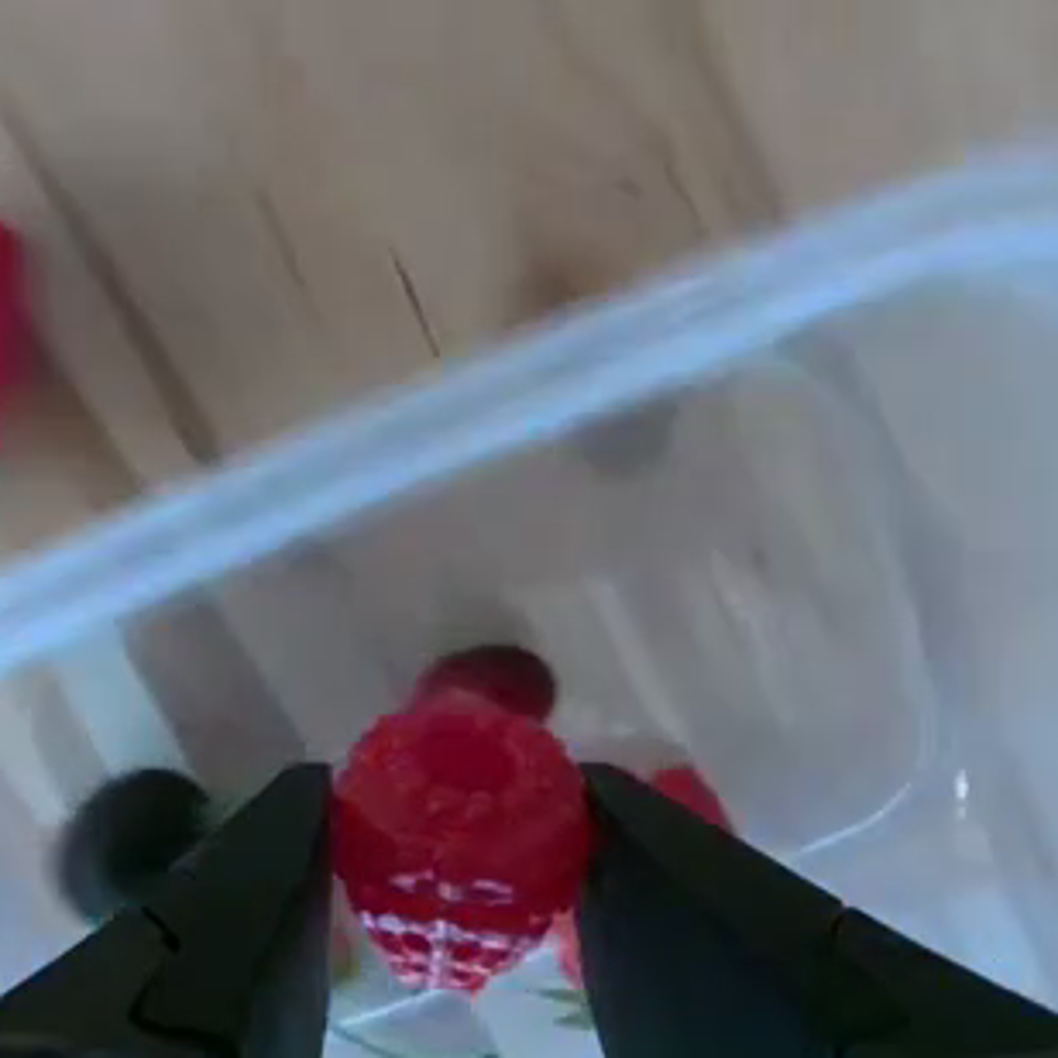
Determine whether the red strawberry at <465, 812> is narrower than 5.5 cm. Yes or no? yes
